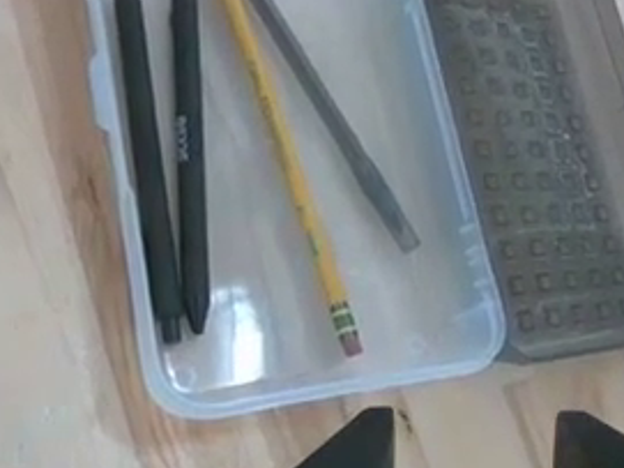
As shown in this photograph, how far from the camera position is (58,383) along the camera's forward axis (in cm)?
24.8

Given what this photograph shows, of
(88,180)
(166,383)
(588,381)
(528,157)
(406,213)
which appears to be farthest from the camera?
(528,157)

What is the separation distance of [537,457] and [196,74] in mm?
211

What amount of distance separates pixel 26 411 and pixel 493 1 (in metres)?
0.297

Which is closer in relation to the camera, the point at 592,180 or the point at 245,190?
the point at 245,190

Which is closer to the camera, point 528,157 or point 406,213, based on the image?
point 406,213

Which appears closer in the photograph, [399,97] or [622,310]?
[399,97]

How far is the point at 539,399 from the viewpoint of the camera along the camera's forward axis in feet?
1.059

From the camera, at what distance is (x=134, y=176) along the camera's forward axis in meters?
0.281

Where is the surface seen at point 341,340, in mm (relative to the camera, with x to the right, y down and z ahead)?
(12, 40, 283)

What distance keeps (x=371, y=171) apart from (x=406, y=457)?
116 millimetres

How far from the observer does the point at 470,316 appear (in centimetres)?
28.8

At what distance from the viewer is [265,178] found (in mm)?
302

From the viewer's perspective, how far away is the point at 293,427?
0.274m

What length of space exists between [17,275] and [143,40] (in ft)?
0.330

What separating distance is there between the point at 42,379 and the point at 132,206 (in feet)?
0.208

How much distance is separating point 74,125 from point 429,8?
18.2cm

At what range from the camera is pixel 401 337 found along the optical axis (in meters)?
0.295

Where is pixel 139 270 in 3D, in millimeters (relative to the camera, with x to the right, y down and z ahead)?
(-51, 12, 234)

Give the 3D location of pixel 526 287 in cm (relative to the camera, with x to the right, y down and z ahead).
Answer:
(9.9, 2.4, 33.5)

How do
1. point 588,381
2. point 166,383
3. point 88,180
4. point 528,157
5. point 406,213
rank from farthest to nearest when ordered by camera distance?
point 528,157
point 588,381
point 406,213
point 88,180
point 166,383

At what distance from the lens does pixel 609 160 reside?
382 millimetres

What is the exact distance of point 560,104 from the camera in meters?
0.388
